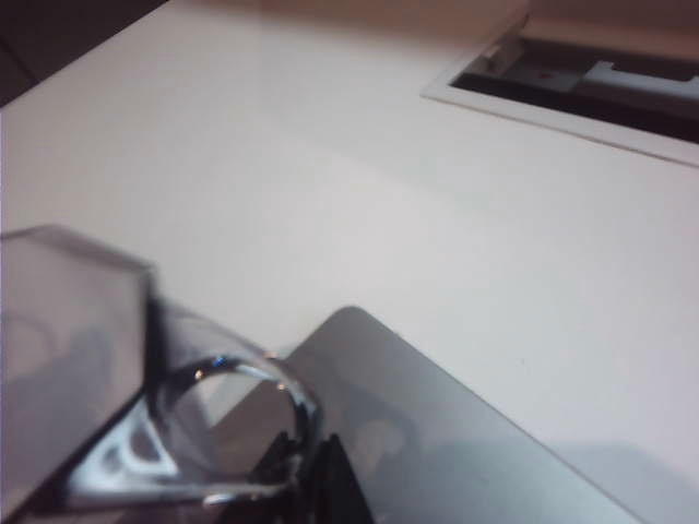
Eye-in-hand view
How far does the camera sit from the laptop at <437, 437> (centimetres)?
16.0

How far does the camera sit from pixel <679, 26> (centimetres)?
28.4

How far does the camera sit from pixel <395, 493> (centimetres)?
15.3

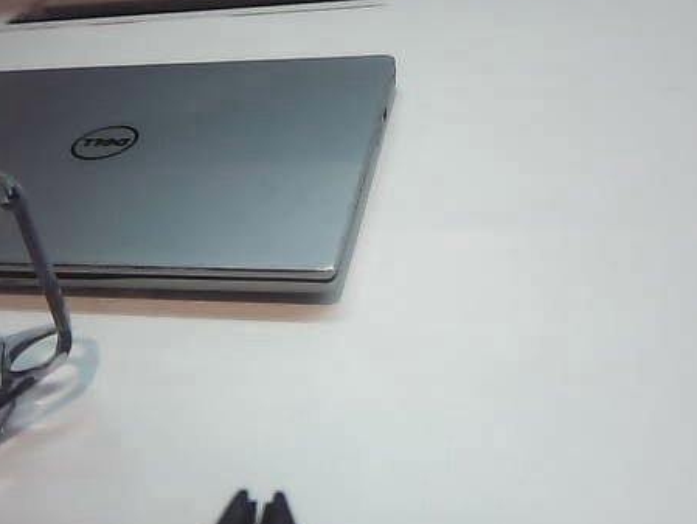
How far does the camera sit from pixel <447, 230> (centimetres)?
34.5

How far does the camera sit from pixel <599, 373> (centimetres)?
26.6

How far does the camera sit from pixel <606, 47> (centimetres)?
48.9

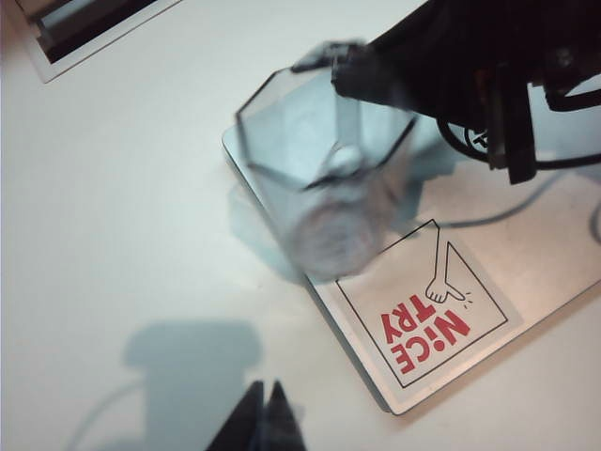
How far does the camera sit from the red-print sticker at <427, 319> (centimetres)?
26.6

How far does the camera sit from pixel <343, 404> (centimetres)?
27.6

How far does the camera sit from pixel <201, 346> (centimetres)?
29.6

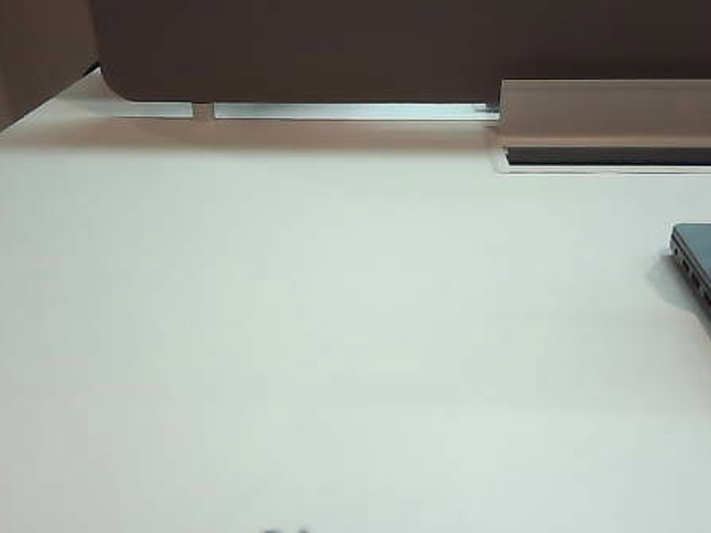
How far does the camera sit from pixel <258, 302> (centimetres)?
45.7

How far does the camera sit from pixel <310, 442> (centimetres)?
34.4

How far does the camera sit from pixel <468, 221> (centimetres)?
55.9

